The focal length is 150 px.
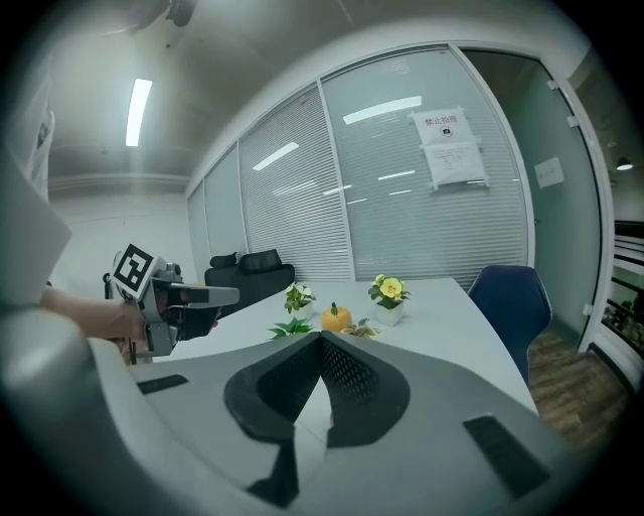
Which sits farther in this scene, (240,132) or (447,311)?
(240,132)

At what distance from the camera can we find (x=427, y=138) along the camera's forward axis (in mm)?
607

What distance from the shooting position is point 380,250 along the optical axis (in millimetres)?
879

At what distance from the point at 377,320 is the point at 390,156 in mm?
877

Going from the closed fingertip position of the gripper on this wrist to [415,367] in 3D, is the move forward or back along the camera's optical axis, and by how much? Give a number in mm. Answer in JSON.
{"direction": "back", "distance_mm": 50}

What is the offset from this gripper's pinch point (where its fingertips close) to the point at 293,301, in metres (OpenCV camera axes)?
(-0.086, 0.099, 0.404)

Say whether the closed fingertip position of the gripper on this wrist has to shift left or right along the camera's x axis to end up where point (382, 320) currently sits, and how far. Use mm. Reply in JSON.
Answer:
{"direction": "right", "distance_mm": 203}

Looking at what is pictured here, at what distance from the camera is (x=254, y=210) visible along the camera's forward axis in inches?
54.66

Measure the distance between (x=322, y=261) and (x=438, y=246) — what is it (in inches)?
28.93

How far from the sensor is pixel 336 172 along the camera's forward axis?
919mm

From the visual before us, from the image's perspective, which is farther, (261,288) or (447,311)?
(261,288)

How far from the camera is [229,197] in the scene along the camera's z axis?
160.8 centimetres

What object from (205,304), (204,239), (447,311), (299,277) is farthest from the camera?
(204,239)

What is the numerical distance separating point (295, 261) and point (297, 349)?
1.139 meters

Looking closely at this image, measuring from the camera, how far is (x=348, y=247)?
0.960 meters

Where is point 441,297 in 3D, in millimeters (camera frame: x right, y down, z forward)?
(484, 160, 505)

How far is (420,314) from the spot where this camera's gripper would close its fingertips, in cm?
49.4

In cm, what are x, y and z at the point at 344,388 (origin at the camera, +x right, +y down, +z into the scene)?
(1.5, 7.9, 7.5)

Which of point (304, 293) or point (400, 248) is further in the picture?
point (400, 248)

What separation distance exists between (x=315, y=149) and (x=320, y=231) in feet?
1.991

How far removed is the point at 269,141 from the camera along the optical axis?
46.52 inches

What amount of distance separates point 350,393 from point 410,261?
0.886 meters

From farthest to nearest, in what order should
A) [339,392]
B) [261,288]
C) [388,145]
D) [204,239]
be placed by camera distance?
[204,239] → [261,288] → [388,145] → [339,392]

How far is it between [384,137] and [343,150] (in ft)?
0.903

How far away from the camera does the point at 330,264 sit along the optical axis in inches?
41.46

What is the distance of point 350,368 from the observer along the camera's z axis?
0.073 meters

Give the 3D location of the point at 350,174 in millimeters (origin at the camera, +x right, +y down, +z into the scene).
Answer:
(193, -528, 889)
